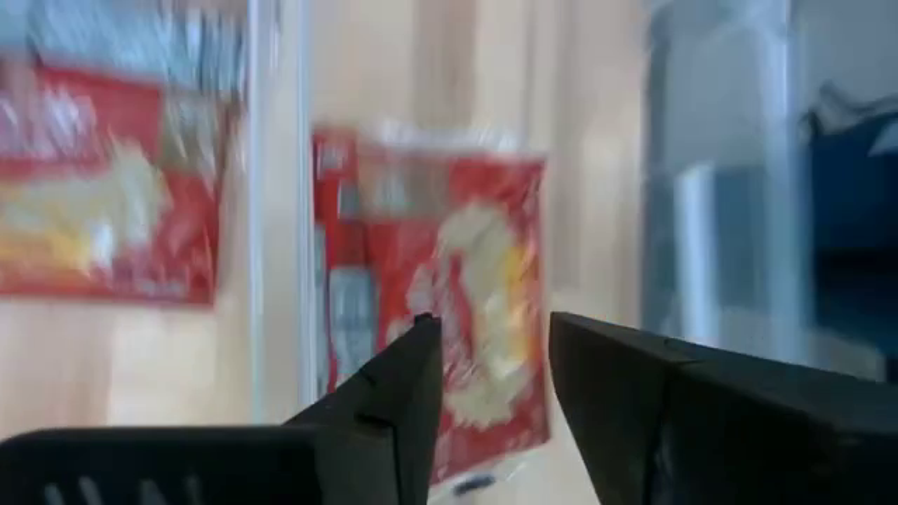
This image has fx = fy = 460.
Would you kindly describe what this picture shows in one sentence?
A blurry view past two black gripper fingers shows red food-style packets and clear plastic containers on a light wood-look surface, with something dark blue at the right.
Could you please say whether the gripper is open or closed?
It is open.
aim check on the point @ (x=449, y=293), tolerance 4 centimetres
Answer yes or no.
No.
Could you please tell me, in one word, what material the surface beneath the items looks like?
Wood
